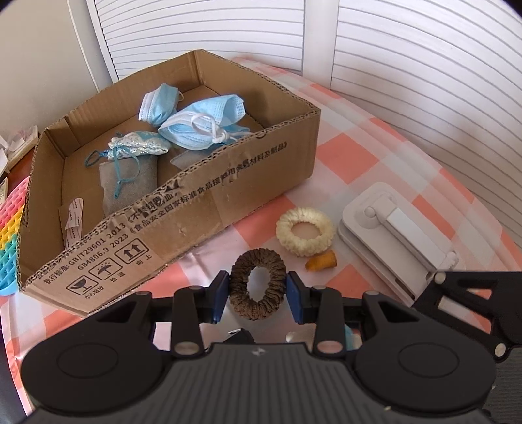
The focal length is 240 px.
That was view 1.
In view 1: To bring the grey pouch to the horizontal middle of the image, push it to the right.
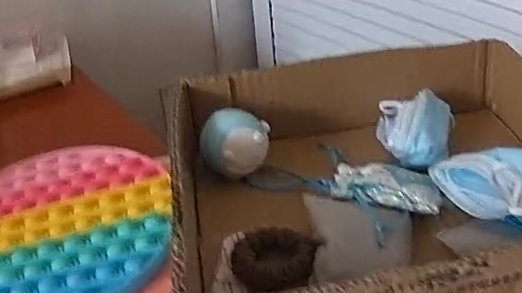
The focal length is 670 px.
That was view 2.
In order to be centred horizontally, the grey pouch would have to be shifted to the left.
